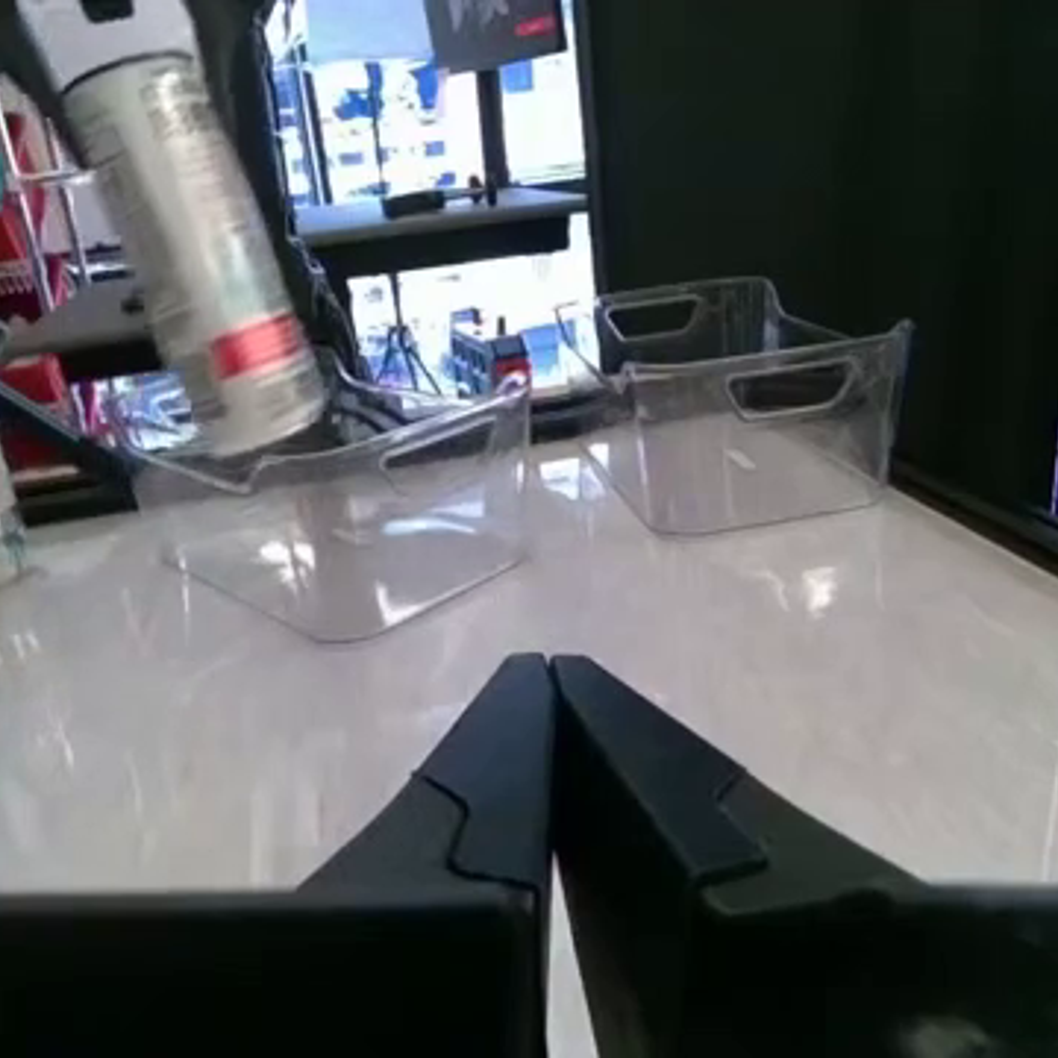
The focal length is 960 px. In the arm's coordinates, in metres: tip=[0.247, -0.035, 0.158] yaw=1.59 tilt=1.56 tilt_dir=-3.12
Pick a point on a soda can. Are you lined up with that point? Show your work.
Soda can: pixel (192, 239)
Going straight down, the gripper lands: below the picture
Gap right in the picture ≈ -0.115 m
Gap up in the picture ≈ 0.296 m
Picture right, in the arm's axes = (cos(yaw), sin(yaw)) = (cos(1.59), sin(1.59)) = (-0.019, 1.000)
Picture up, in the arm's axes = (-sin(yaw), cos(yaw)) = (-1.000, -0.019)
Move = gap right × picture right + gap up × picture up = -0.115 × (-0.019, 1.000) + 0.296 × (-1.000, -0.019) = (-0.294, -0.121) m
Target = tip + move = (0.247, -0.035) + (-0.294, -0.121) = (-0.047, -0.156) m
Length of the move = √((-0.294)² + (-0.121)²) = 0.318 m
Lined up (within 0.02 m)? 0.318 ≥ 0.02, so no
